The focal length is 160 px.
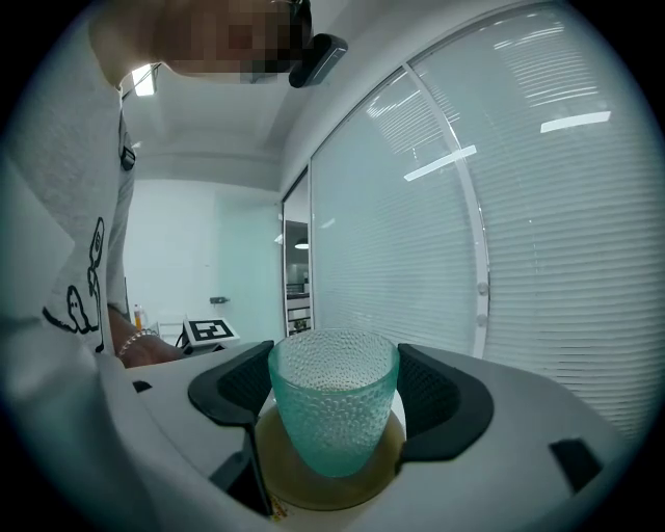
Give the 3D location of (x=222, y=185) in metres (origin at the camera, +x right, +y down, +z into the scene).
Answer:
(-1.463, -1.048, 1.699)

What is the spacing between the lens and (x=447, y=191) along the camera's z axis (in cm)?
47.5

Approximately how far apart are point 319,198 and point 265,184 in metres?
1.342

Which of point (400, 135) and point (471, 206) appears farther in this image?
point (400, 135)

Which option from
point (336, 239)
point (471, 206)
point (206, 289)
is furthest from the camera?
point (206, 289)

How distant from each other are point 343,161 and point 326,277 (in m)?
0.832

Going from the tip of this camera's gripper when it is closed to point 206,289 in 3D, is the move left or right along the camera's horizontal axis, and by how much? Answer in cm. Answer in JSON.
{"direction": "left", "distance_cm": 147.2}

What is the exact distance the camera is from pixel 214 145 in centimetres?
163.4

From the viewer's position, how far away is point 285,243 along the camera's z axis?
2142 millimetres

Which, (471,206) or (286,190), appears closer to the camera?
(471,206)

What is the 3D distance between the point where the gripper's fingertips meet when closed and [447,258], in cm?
57.0

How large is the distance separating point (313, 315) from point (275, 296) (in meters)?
0.920

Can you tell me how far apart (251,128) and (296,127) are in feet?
2.495

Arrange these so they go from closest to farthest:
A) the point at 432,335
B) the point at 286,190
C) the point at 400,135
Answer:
the point at 432,335 → the point at 400,135 → the point at 286,190

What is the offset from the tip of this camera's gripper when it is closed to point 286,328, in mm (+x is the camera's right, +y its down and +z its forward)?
(-637, 836, 1911)

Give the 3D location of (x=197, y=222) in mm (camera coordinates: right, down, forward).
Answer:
(-1637, -503, 1519)

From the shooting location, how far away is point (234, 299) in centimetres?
169.3

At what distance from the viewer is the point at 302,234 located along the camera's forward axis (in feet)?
8.077

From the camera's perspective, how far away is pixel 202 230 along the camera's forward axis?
1545 mm

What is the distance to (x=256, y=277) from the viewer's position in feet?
6.153

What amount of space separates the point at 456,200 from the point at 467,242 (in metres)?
0.158

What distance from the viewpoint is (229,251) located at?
1.713 m

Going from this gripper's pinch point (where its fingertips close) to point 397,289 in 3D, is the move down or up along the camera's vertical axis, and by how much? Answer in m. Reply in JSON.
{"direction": "down", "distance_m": 0.058}

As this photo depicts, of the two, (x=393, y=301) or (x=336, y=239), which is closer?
(x=393, y=301)

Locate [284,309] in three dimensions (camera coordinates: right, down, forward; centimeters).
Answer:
(-66.5, 61.0, 203.5)

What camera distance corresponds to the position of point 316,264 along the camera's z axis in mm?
1257

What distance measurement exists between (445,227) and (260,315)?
6.782 feet
